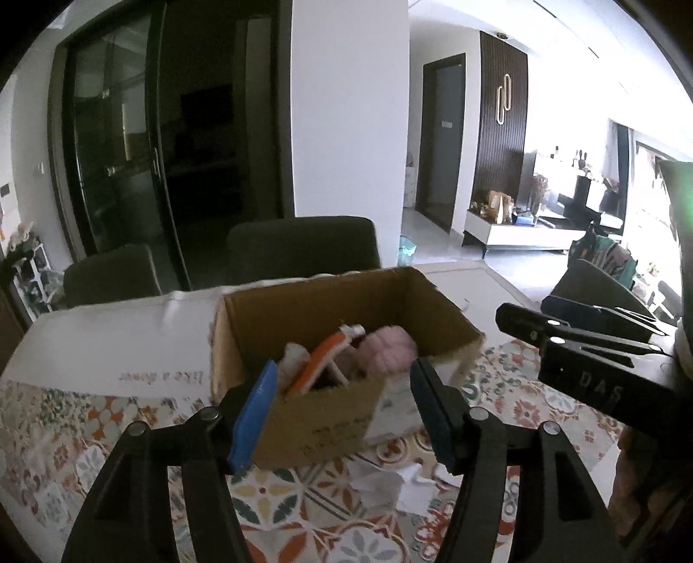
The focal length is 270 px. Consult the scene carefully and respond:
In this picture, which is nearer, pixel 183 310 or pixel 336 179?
pixel 183 310

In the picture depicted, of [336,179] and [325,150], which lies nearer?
[325,150]

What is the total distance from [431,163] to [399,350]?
3.46 m

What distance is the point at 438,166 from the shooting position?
9.539 feet

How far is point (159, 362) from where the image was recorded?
1.216 feet

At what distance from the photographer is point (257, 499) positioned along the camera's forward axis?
217mm

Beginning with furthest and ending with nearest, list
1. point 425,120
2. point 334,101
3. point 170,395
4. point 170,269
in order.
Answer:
point 425,120 > point 170,269 > point 334,101 > point 170,395

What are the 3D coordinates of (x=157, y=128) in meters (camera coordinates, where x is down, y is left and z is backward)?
(-0.878, 0.985, -0.939)

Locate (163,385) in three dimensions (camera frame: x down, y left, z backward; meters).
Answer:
(0.143, 0.283, -0.333)

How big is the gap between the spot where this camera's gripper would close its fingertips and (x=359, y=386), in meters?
0.06

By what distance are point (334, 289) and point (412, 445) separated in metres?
0.21

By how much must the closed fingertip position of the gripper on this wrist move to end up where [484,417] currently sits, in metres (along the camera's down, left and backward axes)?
(0.005, -0.045, 0.060)

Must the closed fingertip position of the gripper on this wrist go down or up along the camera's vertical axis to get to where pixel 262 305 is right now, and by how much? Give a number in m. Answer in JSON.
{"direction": "up", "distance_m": 0.022}

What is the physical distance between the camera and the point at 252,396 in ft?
0.29

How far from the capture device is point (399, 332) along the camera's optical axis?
0.29 m

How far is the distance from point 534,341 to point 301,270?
1.759 feet

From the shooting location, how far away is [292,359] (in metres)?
0.26

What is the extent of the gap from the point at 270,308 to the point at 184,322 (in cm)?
28.5

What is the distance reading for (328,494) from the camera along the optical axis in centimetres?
22.9

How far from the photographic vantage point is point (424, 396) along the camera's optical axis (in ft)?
0.31

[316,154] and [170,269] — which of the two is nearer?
[316,154]

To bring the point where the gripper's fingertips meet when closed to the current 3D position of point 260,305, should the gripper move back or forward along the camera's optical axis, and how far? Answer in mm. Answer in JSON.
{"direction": "forward", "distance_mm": 160}

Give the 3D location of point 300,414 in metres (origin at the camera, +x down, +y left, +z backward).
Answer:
(0.090, 0.032, -0.184)

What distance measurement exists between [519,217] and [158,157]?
2.91m

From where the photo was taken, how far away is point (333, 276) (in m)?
0.31

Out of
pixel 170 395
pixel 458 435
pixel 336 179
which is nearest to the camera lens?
pixel 458 435

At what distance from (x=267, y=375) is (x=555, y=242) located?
3.33m
